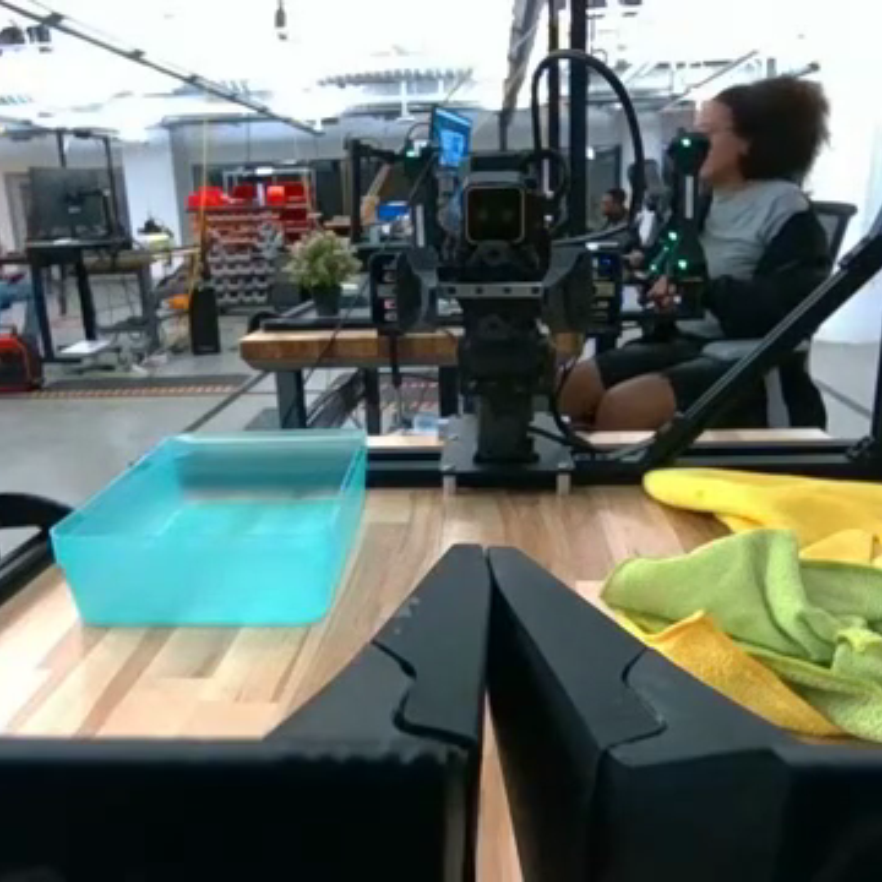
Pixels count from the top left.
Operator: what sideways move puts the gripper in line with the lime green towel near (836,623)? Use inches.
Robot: right: 8.1 inches
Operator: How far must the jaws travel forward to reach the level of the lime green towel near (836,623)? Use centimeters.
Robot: 26.5 centimeters
